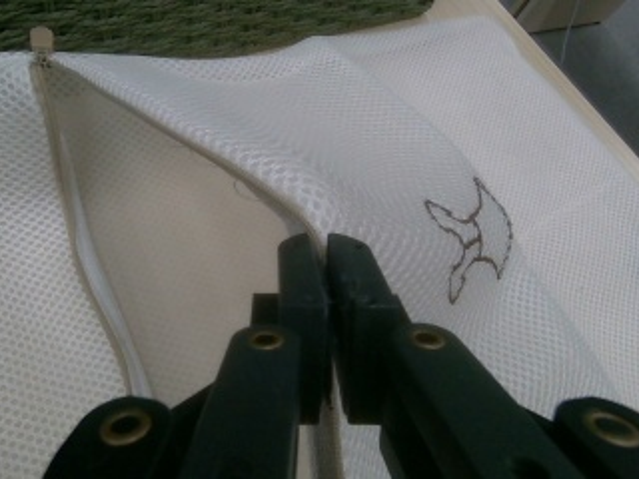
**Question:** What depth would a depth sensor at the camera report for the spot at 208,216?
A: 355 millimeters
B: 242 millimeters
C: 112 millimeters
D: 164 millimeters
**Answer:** B

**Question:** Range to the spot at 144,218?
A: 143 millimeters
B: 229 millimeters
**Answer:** B

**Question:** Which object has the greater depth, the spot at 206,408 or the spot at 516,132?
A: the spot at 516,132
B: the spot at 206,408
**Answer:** A

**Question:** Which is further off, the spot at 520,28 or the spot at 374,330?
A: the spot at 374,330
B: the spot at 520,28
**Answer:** B

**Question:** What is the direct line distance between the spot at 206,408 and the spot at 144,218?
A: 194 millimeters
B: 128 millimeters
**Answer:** A

